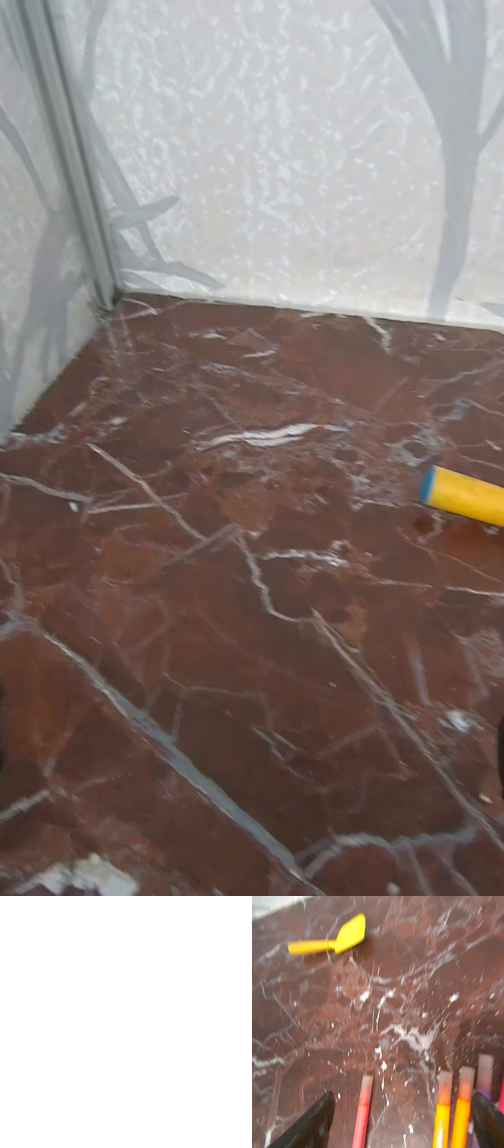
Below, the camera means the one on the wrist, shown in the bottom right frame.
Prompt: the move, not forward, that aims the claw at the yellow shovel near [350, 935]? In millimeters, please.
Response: Left: 106 millimeters, up: 68 millimeters.

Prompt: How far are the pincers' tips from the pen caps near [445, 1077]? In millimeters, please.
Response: Around 127 millimeters.

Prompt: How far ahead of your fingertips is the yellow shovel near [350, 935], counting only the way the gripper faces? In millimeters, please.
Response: Around 317 millimeters.

